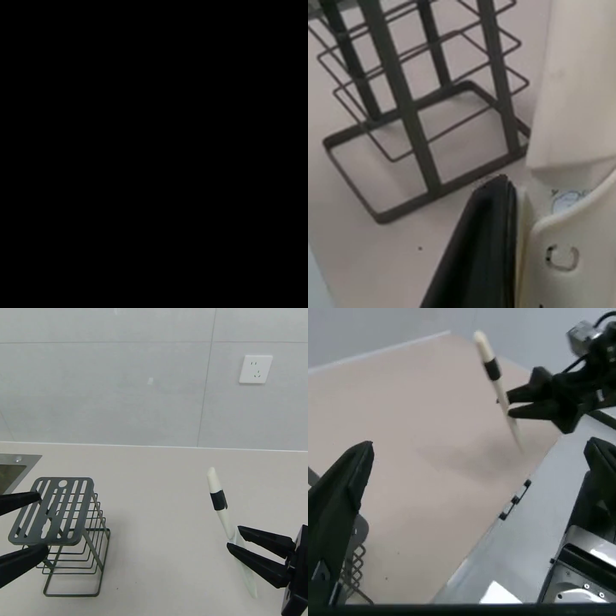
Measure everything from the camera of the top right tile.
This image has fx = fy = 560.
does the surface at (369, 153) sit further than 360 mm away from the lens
Yes
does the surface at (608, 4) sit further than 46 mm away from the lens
Yes
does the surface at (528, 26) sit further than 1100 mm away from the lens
No
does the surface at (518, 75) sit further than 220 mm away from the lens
Yes
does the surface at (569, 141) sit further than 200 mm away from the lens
No
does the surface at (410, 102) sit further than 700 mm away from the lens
No
